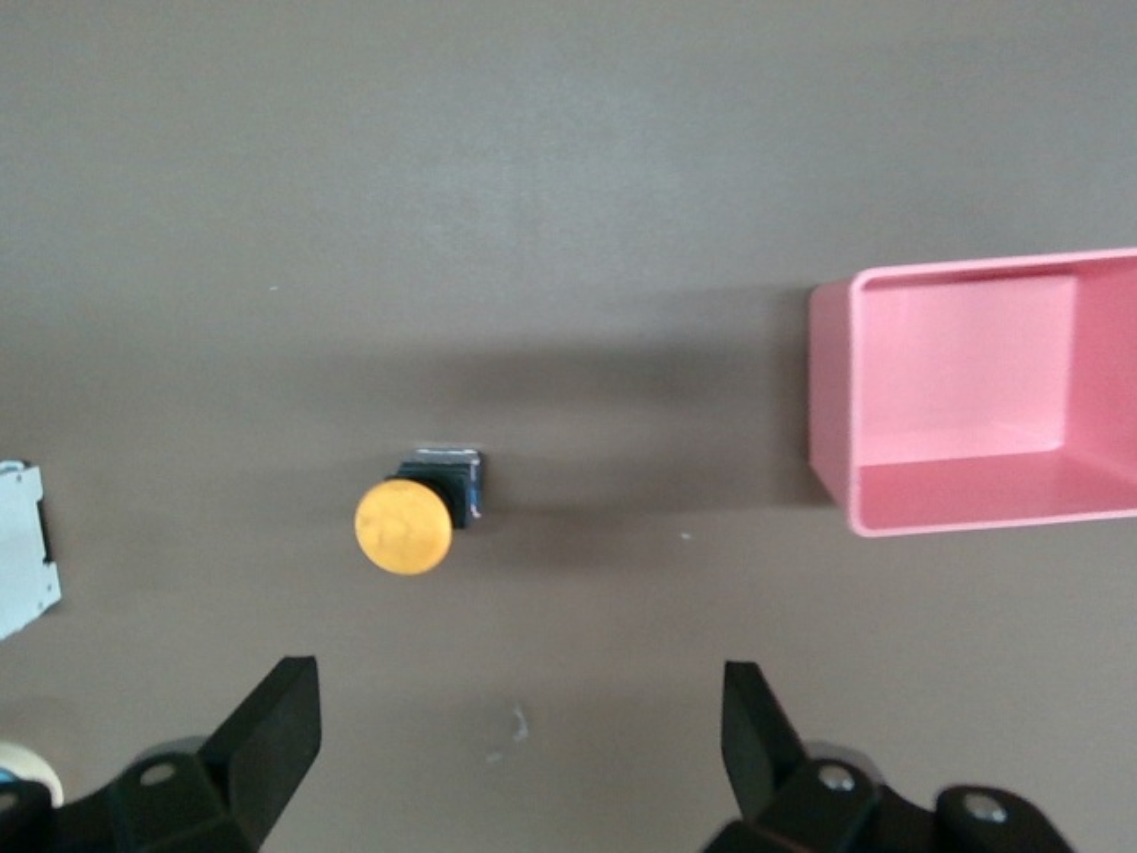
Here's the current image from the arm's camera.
where is the yellow button relative to the camera? answer as x, y, z in centimetres, using x right, y down, z forward.
(-6.6, 4.0, 26.9)

